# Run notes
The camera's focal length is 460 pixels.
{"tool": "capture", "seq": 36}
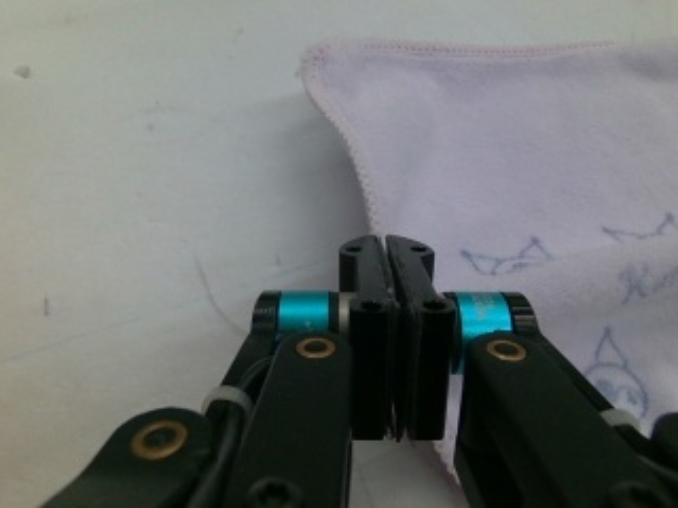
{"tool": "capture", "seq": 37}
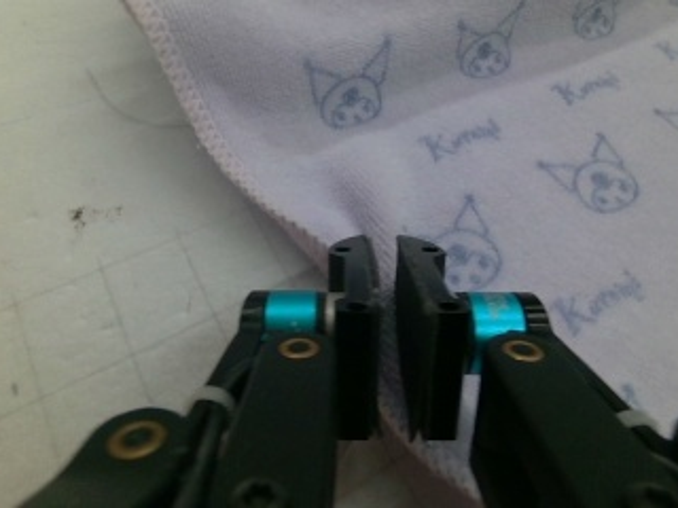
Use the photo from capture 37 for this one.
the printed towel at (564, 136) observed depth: 15 cm
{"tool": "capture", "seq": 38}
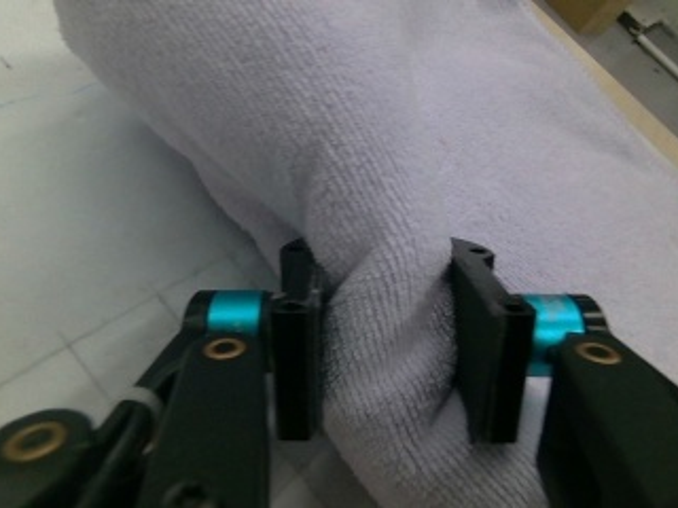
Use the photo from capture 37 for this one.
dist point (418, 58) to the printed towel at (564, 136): 5 cm
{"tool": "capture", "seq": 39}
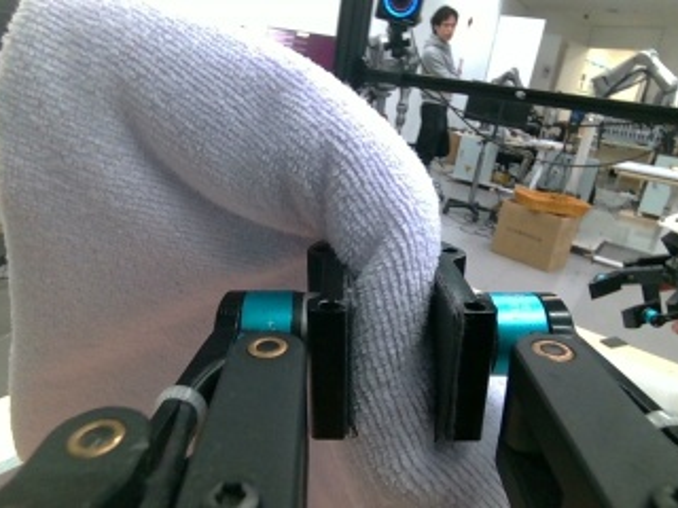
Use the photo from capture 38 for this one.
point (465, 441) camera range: 8 cm
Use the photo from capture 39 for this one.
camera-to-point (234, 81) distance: 9 cm
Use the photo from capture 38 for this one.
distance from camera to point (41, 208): 10 cm
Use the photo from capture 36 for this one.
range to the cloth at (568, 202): 16 cm
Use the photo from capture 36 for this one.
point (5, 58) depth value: 18 cm
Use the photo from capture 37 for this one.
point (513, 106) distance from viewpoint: 15 cm
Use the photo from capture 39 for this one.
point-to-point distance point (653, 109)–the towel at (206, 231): 126 cm
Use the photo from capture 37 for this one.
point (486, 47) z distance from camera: 15 cm
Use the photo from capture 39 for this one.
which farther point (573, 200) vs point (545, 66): Point (545, 66)
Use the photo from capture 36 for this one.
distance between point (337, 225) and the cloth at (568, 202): 8 cm
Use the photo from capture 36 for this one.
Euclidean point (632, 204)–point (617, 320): 6 cm
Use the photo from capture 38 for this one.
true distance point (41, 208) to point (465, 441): 10 cm
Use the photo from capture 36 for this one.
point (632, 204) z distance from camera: 16 cm
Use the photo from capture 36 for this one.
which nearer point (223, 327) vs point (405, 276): Point (405, 276)
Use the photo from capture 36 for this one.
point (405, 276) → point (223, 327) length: 6 cm
